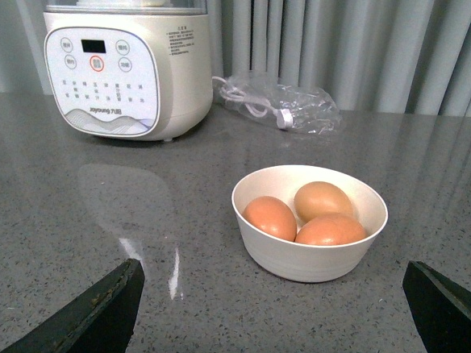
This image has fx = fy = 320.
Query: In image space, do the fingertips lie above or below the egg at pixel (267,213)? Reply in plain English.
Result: The fingertips appear below the egg at pixel (267,213) in the image.
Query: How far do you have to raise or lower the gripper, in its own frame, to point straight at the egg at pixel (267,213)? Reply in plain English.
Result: The gripper's vertical error to the egg at pixel (267,213), expressed in its own frame, is 6.4 cm down.
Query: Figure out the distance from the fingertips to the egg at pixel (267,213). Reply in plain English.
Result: The egg at pixel (267,213) lies roughly 14.6 cm from the fingertips.
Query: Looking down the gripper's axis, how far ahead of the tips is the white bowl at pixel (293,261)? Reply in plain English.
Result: The along-axis distance from the fingertips to the white bowl at pixel (293,261) works out to 9.0 cm.
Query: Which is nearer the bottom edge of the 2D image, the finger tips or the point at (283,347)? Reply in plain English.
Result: The point at (283,347) is nearer the bottom of the 2D image than the finger tips.
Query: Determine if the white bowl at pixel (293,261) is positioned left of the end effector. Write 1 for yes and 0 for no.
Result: 0
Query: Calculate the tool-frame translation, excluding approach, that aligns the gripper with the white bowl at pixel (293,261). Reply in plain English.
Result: To center the white bowl at pixel (293,261) on the tool axis, the gripper moves 2.7 cm to the right and 7.6 cm down.
